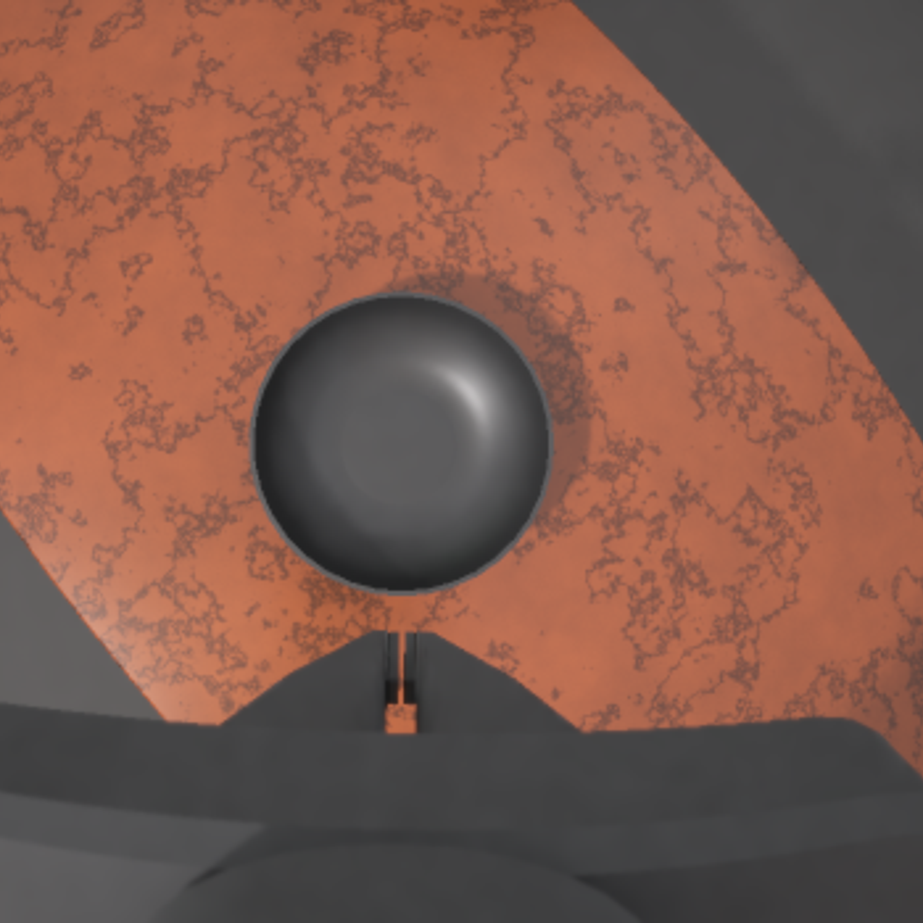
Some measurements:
<question>the move, not forward, that aims the claw at the spot at pixel (183, 159)?</question>
<answer>Slide 14.8 cm left and 17.3 cm up.</answer>
<question>Could you tell me the side and height adjustment to line the gripper up with the spot at pixel (647, 167)?</question>
<answer>It needs 16.7 cm right and 17.2 cm up.</answer>
<question>Is the gripper going to be short of the spot at pixel (183, 159) even after moving 90 cm in the direction it points?</question>
<answer>No.</answer>
<question>In this image, how far are the gripper's fingertips from the bowl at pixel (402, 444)?</question>
<answer>It's 31.2 cm.</answer>
